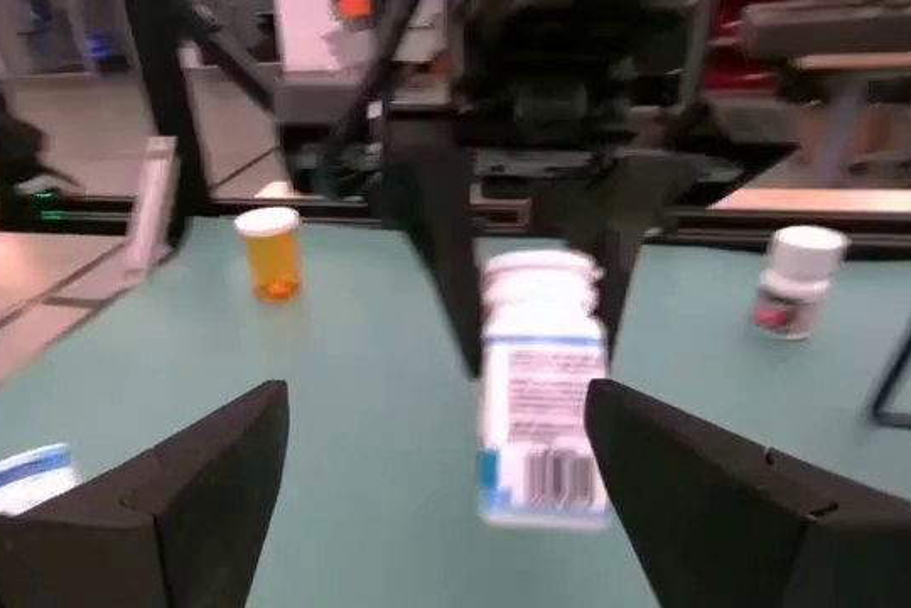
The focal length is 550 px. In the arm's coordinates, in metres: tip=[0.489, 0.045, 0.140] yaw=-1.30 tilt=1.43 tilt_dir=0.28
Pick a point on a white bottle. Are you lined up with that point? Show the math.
White bottle: pixel (544, 336)
Spot straight below the gripper: below the image
Offset right in the image ≈ 0.036 m
Offset up in the image ≈ 0.053 m
Image right, in the arm's axes = (cos(yaw), sin(yaw)) = (cos(-1.30), sin(-1.30)) = (0.267, -0.964)
Image up, in the arm's axes = (-sin(yaw), cos(yaw)) = (0.964, 0.267)
Move = offset right · image right + offset up · image up = 0.036 · (0.267, -0.964) + 0.053 · (0.964, 0.267) = (0.061, -0.021) m
Goal = tip + move = (0.489, 0.045) + (0.061, -0.021) = (0.550, 0.024) m
Distance to move = √(0.061² + (-0.021)²) = 0.065 m
Lined up (within 0.02 m)? 0.065 ≥ 0.02, so no
